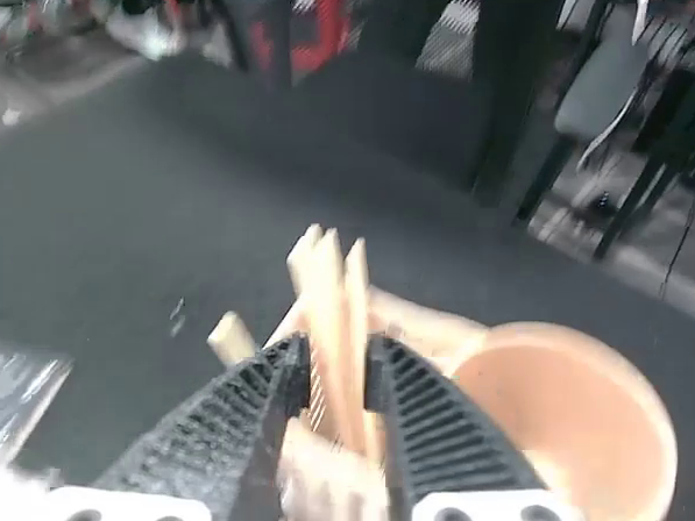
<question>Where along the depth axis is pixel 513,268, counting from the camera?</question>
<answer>Pixel 513,268 has a depth from the camera of 41.1 centimeters.</answer>
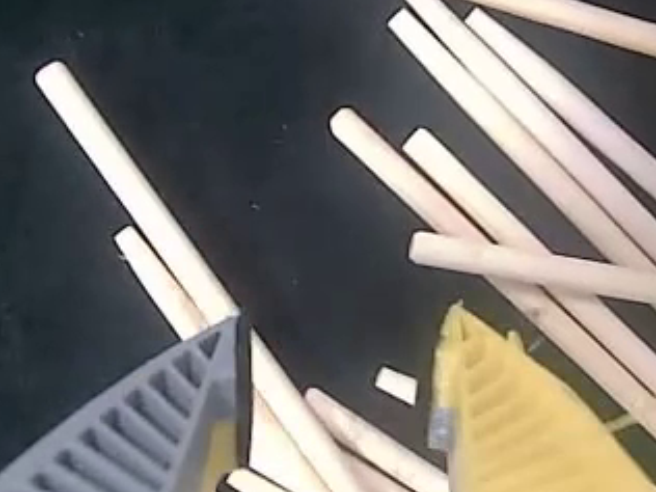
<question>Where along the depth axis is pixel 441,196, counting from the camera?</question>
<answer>Pixel 441,196 has a depth from the camera of 17.5 centimeters.</answer>
